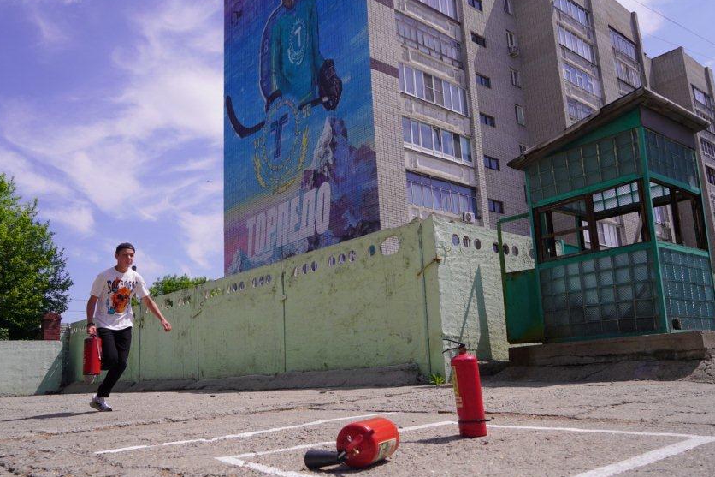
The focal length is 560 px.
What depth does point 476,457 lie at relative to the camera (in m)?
2.95

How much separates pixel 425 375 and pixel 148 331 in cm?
1109

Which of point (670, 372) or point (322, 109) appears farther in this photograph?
point (322, 109)

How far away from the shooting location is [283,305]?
12.0m

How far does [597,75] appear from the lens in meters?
35.3

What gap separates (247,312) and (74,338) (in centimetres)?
1326

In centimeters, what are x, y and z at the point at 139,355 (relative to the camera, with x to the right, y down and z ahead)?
(-687, 370, 1733)

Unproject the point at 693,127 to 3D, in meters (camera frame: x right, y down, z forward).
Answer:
(5.84, -1.93, 10.09)

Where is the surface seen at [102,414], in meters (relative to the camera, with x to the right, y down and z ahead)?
(-2.82, 1.93, 6.02)

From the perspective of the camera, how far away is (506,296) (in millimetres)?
9898

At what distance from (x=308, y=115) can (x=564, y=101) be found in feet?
47.8

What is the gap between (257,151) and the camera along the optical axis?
30.1m

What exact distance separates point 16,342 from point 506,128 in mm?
25495

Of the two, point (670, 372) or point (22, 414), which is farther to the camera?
point (670, 372)

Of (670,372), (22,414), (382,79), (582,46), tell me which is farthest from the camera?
(582,46)

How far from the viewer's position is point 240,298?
43.7 feet

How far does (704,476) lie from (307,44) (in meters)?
27.6

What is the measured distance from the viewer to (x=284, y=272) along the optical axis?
12.1 metres

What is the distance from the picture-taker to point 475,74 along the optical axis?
2945 cm

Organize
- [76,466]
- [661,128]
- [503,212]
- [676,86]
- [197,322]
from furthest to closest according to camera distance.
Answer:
[676,86], [503,212], [197,322], [661,128], [76,466]

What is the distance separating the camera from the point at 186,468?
290 cm

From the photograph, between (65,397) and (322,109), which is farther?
(322,109)

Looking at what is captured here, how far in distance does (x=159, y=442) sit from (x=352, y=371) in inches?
252
